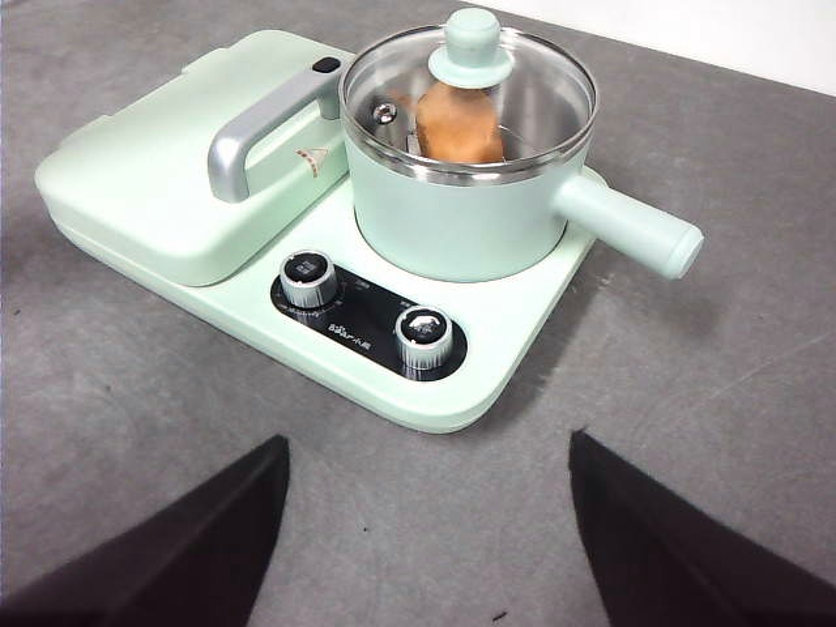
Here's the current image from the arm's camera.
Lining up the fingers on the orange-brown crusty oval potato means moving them 0.017 m right and 0.051 m up.
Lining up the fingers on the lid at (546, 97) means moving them 0.075 m right and 0.063 m up.
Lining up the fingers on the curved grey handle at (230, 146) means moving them 0.121 m left and 0.035 m up.
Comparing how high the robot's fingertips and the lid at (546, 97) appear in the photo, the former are lower.
